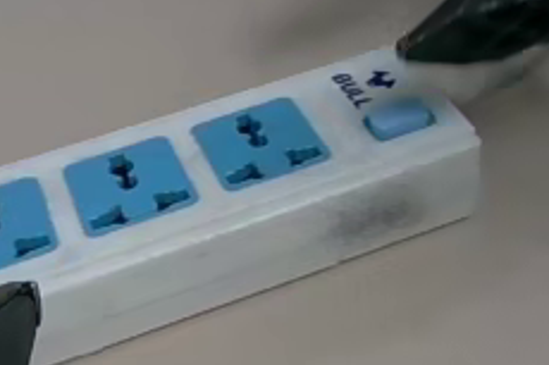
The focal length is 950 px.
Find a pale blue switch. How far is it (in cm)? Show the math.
Pixel: (406, 115)
Edge pixels: (368, 131), (426, 108)
Size in pixels = √((426 − 368)² + (131 − 108)²) = 62 px
True size ≈ 1.9 cm
Depth = focal length × true size ÷ size in pixels = 950 × 1.9 ÷ 62 = 29.1 cm
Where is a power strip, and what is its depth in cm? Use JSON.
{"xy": [142, 227], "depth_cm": 26.7}
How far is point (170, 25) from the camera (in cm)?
38.6
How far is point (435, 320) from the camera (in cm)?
27.3
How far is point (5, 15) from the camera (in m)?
0.404
